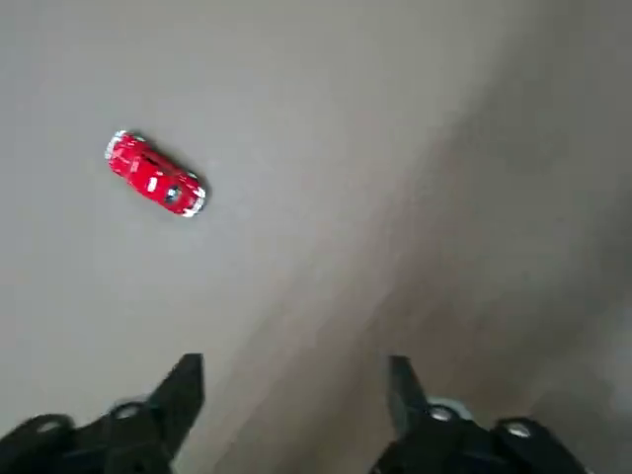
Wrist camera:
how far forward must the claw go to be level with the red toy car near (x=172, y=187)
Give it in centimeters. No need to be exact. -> 25 centimeters
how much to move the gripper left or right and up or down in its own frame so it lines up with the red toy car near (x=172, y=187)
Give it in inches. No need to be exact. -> Left: 6 inches, up: 3 inches
